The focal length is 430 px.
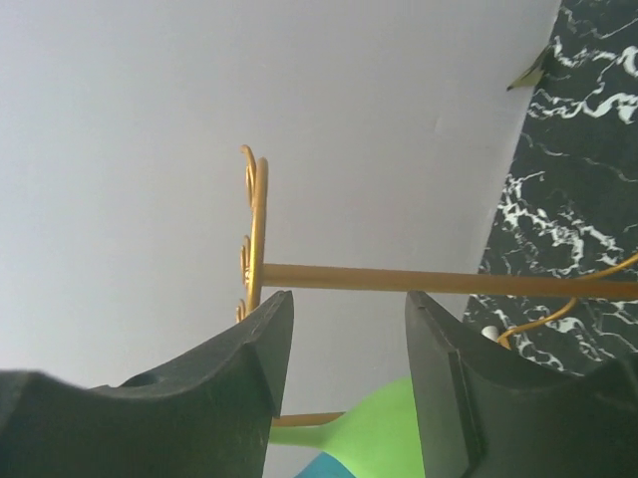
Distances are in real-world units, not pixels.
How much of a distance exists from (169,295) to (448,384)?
52.7cm

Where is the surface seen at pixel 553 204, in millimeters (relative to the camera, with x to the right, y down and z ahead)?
(260, -38, 457)

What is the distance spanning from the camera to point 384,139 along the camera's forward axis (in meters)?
0.510

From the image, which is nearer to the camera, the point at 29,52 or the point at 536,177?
the point at 29,52

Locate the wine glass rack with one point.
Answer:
(489, 284)

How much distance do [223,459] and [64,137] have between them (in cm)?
47.0

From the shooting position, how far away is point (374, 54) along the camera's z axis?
0.464 m

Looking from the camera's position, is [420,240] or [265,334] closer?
[265,334]

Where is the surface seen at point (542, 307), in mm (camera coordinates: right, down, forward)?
(254, 78, 468)

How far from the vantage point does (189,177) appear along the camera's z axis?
1.628 feet

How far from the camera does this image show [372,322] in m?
0.628

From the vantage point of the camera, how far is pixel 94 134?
46.0 centimetres

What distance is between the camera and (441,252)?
59.2 centimetres

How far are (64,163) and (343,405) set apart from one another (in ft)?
1.687

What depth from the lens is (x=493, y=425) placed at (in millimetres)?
61

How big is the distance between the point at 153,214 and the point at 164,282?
91 millimetres

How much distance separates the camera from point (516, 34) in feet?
1.543

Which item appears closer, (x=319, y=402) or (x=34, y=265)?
(x=34, y=265)
